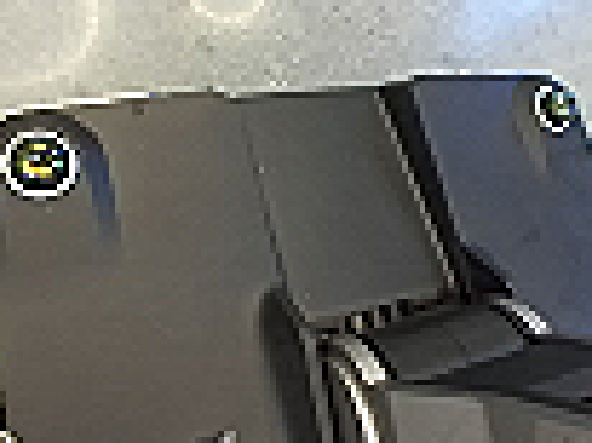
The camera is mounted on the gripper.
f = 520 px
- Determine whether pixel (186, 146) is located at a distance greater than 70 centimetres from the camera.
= no
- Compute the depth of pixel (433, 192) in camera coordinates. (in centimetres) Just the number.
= 54.2
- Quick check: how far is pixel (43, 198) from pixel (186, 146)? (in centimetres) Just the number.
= 12.3
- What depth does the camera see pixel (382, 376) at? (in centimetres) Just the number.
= 36.8
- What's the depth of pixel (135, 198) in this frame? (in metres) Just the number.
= 0.438
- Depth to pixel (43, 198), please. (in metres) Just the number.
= 0.414
